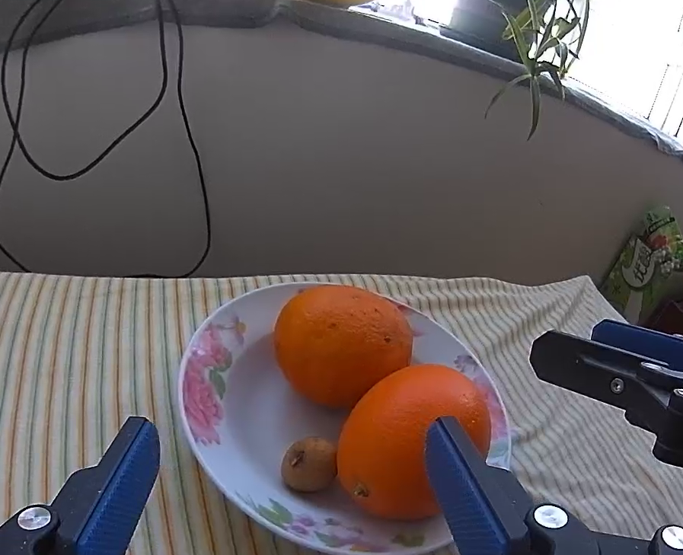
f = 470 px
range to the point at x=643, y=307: 73.9 centimeters
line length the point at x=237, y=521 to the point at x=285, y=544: 2.4 centimeters
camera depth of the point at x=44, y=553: 5.8 centimeters
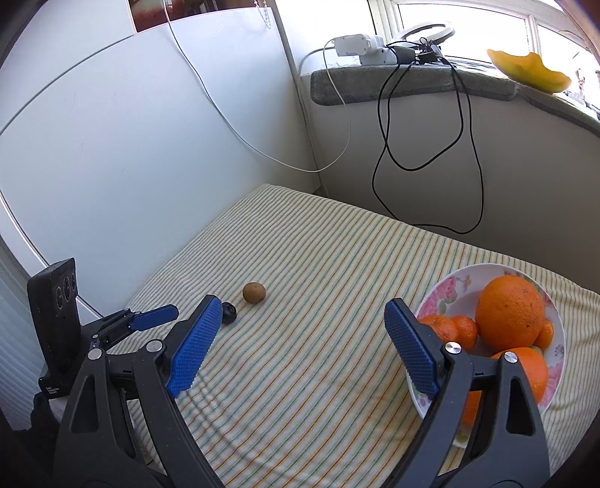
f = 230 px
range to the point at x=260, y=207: 40.4 centimeters
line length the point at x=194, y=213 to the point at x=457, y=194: 50.6 centimeters
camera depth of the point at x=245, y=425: 15.5 centimeters
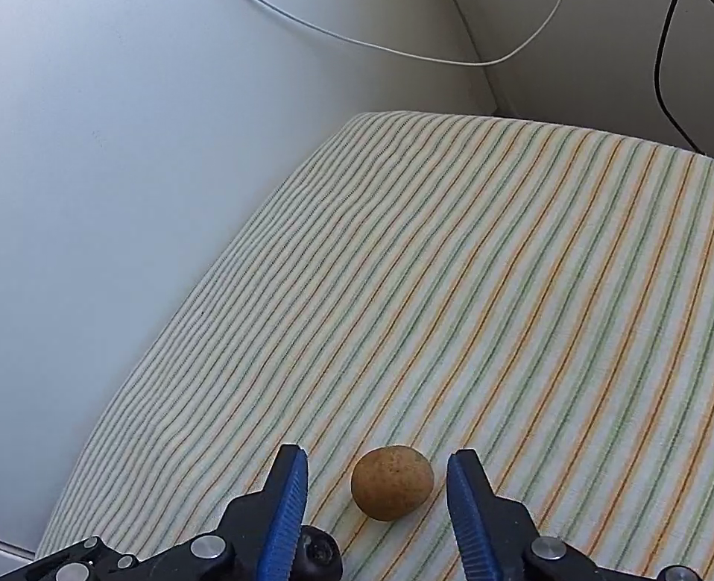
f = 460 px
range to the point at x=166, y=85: 24.9 centimeters
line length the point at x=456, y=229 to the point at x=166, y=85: 19.7 centimeters
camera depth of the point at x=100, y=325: 26.2 centimeters
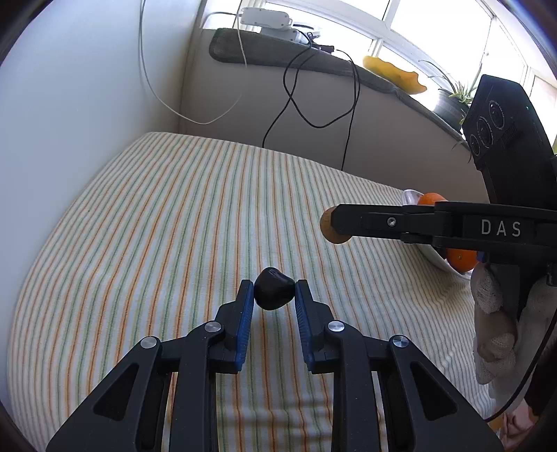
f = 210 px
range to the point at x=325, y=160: 51.2 centimeters
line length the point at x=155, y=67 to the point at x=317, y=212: 33.2 centimeters
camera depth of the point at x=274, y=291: 11.7 centimeters
